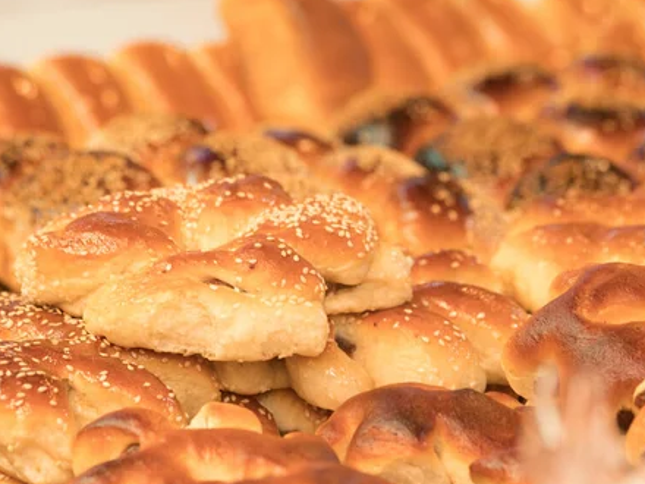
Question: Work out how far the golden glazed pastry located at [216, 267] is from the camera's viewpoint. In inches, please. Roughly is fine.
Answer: Around 20 in

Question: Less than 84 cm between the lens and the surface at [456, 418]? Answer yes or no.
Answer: Yes

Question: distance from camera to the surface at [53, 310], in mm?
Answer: Around 541 mm

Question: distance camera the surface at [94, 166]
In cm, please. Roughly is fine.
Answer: Around 64 cm

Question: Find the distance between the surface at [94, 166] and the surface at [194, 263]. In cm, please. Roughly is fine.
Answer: Around 14 cm

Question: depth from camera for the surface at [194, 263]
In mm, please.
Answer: Around 515 mm

